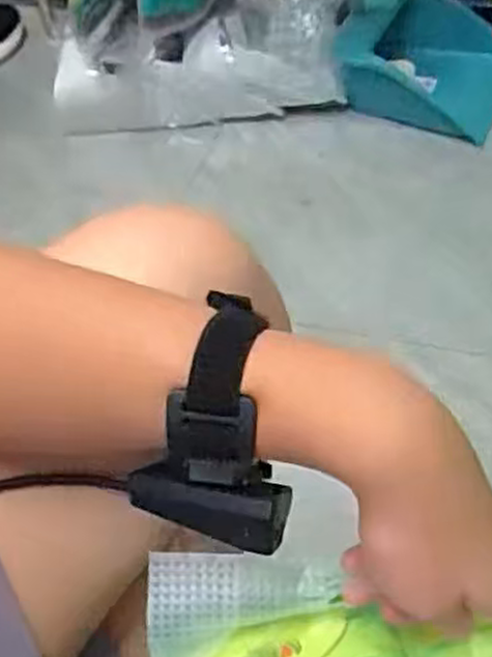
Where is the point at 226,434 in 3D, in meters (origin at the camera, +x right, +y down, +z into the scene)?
(-0.008, 0.043, 0.311)

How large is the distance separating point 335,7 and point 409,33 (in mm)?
121

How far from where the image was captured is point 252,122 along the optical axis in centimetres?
129.5

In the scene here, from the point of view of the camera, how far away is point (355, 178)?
1183 mm

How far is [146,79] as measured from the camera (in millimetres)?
1257

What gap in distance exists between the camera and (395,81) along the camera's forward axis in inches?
49.03

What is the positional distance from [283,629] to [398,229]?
795mm

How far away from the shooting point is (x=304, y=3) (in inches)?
50.46

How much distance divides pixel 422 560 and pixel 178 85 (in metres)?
1.074

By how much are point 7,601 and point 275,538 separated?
13.9cm

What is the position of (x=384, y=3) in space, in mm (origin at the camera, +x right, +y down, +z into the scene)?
(216, -473, 1291)

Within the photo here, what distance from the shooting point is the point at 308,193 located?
3.900 ft

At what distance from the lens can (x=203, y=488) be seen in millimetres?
336

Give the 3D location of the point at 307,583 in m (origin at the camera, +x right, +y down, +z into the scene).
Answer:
(0.031, 0.130, 0.381)

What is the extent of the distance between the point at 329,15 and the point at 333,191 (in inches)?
11.35

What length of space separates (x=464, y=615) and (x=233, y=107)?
1.052m

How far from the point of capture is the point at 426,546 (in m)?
0.301

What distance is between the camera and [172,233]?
41.4 cm
